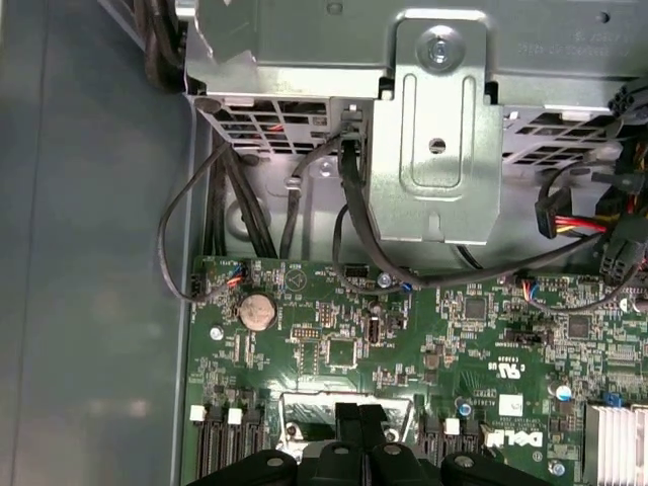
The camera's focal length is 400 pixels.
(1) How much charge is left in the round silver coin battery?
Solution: Can't tell from the photo.
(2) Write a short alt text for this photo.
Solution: A robot gripper over a green Dell circuit board inside an open metal computer case with black cables.
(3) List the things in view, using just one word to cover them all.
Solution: Electronics
(4) How distant is pixel (298, 343) from the grey metal drive cage near (434, 132)?
Solution: 5.5 inches
(5) What is the depth value of the grey metal drive cage near (434, 132)?
Solution: 5.8 inches
(6) How far from the camera would you say pixel (43, 57) is?
Solution: 4.6 inches
